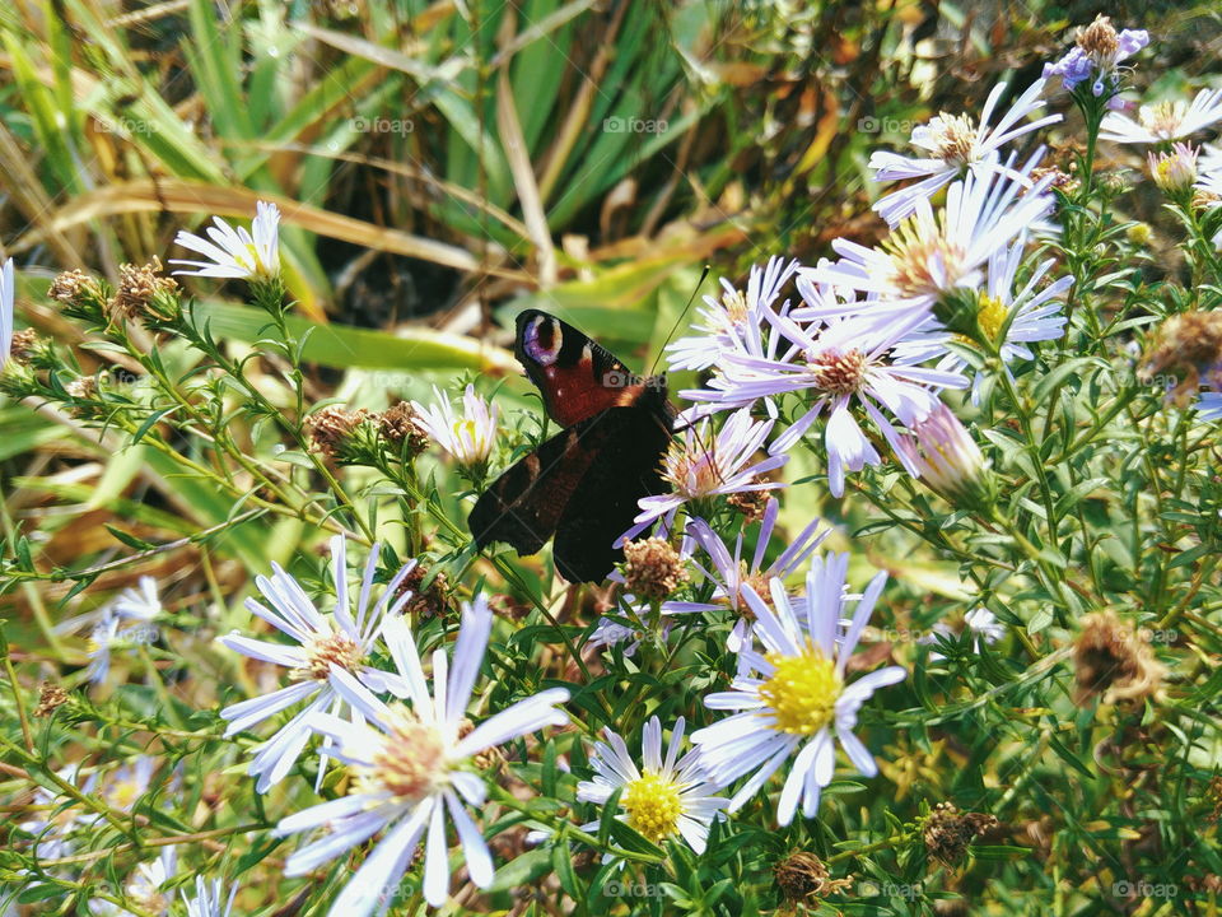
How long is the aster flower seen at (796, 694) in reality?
about 3.5 centimetres
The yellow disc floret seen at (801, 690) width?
about 1.1 centimetres
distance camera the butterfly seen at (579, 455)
about 17.5 centimetres
